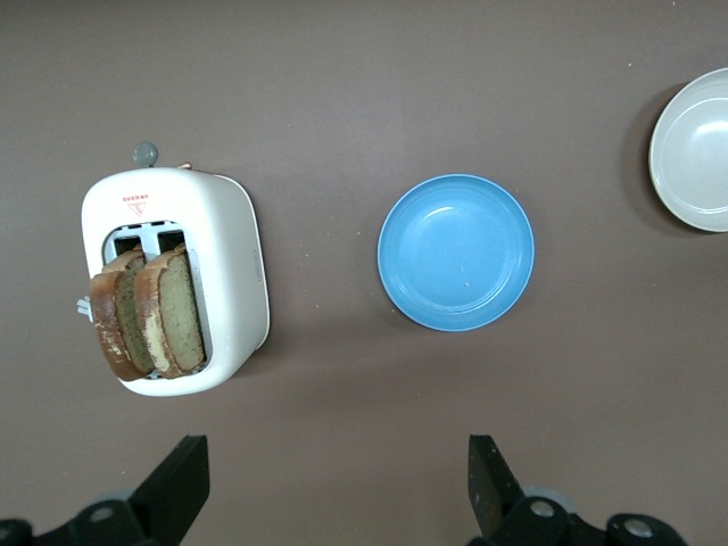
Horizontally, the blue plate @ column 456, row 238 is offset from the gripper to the right.
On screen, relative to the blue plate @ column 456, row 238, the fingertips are lower.
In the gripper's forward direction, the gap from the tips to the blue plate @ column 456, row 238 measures 410mm.
